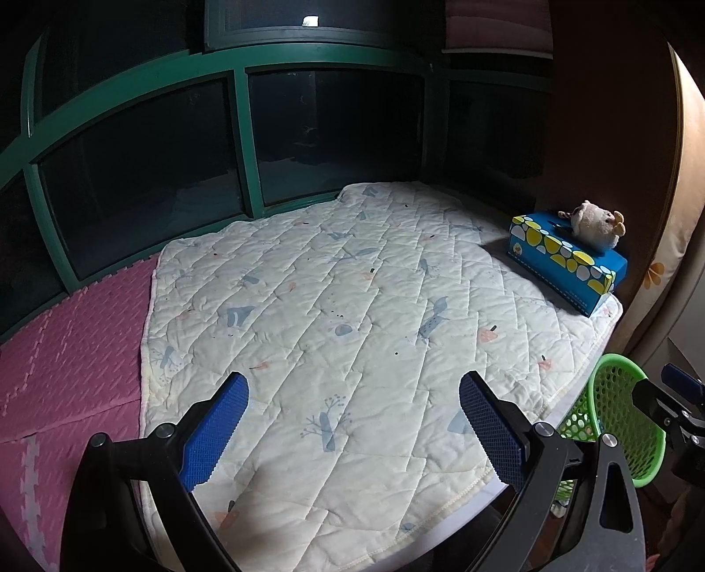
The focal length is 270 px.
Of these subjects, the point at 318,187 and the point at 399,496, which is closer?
the point at 399,496

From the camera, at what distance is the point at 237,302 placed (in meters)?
0.402

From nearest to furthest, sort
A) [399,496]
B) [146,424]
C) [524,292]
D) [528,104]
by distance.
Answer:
[399,496]
[146,424]
[524,292]
[528,104]

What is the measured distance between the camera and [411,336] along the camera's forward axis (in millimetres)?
338

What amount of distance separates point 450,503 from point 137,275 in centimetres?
70.2

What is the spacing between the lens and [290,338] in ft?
1.125

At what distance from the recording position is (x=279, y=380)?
292 millimetres

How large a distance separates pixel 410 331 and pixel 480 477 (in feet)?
0.661

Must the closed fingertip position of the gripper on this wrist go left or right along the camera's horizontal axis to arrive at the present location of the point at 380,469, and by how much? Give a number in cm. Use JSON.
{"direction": "right", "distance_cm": 2.7}

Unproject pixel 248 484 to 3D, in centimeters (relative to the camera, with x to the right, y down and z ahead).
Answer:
(-9.6, 17.2, 19.5)

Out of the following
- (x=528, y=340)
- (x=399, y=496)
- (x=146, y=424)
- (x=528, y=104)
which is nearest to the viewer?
(x=399, y=496)

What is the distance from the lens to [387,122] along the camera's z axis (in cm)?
70.7

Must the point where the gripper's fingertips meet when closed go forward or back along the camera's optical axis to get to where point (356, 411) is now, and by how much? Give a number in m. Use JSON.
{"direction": "forward", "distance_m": 0.130}

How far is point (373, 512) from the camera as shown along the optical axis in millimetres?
177

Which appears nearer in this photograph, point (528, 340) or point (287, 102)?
point (528, 340)

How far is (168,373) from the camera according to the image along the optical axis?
0.284 meters

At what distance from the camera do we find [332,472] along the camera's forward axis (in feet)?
0.689

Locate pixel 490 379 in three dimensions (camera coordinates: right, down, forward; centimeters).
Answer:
(16.1, 9.4, 27.7)

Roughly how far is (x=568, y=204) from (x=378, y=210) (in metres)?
0.465

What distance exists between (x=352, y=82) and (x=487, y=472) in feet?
2.875

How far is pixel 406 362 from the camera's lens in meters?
0.307

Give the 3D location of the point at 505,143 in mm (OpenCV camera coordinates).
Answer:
(457, -462, 610)

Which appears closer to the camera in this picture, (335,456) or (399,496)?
(399,496)

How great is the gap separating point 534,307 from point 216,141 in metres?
0.763

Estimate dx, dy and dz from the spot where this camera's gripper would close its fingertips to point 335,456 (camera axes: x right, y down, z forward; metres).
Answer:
(-0.015, 0.112, 0.092)

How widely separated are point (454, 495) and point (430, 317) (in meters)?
0.235

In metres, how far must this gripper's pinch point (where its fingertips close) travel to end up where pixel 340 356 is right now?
0.191
